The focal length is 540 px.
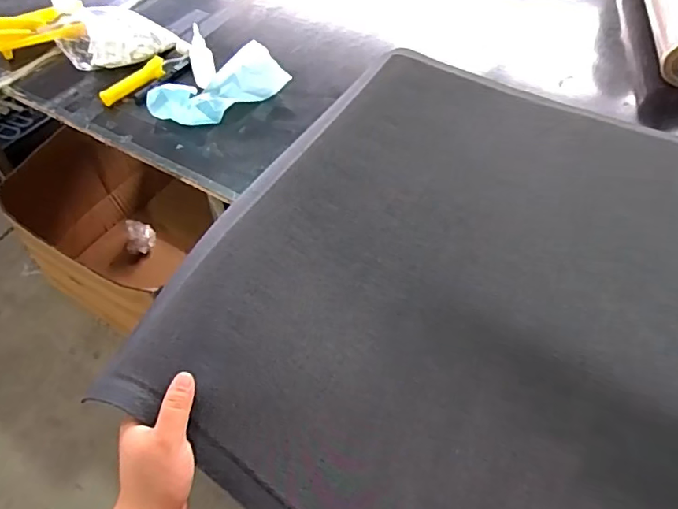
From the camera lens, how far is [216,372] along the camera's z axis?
504 millimetres

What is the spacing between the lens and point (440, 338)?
64.4cm

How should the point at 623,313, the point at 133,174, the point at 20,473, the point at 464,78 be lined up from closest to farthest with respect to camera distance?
1. the point at 623,313
2. the point at 464,78
3. the point at 20,473
4. the point at 133,174

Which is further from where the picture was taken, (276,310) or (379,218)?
(379,218)

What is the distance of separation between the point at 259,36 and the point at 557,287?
718 mm

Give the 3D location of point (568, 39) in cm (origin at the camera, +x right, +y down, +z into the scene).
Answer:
(46.8, -44.4, 110.2)

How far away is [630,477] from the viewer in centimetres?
57.6

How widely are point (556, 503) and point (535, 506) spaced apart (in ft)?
0.07

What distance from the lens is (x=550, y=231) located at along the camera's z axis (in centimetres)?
75.3

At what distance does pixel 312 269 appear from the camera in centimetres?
64.0

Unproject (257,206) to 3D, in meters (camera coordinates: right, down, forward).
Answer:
(-0.104, -0.062, 0.672)

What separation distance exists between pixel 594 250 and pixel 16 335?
1.63m

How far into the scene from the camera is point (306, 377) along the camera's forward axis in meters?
0.55

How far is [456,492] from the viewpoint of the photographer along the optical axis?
555 mm

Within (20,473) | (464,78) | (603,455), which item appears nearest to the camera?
(603,455)

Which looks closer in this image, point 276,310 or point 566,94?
point 276,310

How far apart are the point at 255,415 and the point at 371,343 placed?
165 millimetres

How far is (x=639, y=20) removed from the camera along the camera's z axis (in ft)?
3.67

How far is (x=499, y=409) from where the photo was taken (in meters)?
0.61

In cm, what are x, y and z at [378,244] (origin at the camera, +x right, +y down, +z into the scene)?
(5.0, -1.5, 70.4)

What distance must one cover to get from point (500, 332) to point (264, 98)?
0.57 meters

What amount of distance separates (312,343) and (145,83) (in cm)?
64.7

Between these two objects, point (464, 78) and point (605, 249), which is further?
point (464, 78)
